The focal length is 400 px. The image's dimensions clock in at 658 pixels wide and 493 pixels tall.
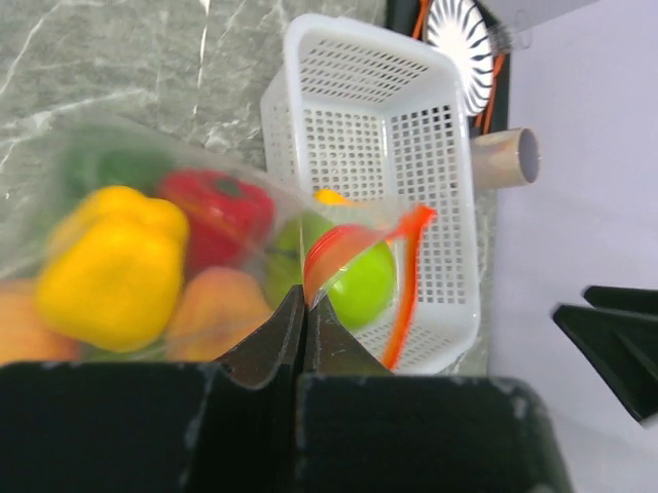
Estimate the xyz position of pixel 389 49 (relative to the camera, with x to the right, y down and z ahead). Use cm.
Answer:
(6.1, -19.7, 39.4)

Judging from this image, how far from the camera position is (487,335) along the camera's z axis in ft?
2.504

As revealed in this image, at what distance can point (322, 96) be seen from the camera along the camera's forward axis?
0.449 meters

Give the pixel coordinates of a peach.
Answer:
(211, 313)

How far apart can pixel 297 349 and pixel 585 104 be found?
83.0cm

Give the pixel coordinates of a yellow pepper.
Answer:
[114,267]

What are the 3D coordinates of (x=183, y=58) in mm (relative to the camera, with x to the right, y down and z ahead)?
(-130, -173, 361)

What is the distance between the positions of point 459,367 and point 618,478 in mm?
295

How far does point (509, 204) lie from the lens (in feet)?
2.623

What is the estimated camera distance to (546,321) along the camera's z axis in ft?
2.401

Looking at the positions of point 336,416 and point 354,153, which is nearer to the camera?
point 336,416

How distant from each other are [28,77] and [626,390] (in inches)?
17.74

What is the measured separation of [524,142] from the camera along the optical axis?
58.3 cm

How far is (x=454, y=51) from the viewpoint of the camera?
65.3 centimetres

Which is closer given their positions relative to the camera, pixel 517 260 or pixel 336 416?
pixel 336 416

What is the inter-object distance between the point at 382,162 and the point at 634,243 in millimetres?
450

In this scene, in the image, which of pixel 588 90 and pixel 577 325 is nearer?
pixel 577 325

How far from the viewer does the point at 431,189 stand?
0.517 m

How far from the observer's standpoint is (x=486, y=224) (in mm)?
743
